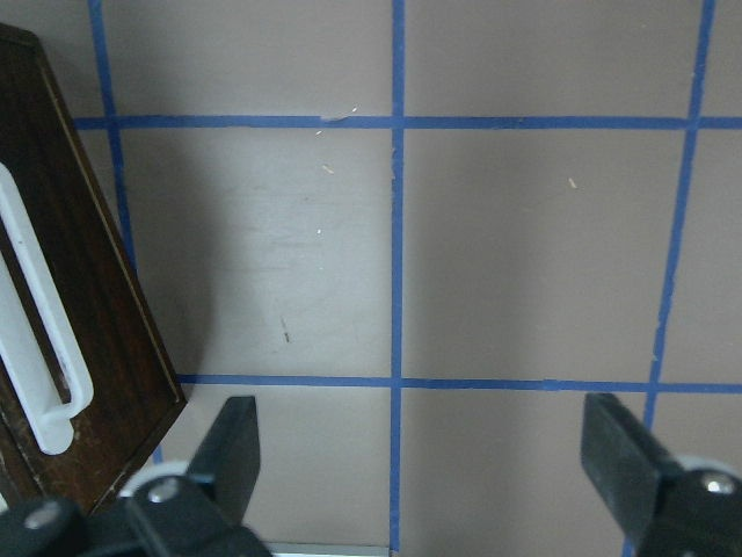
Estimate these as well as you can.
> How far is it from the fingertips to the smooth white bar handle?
11.0 inches
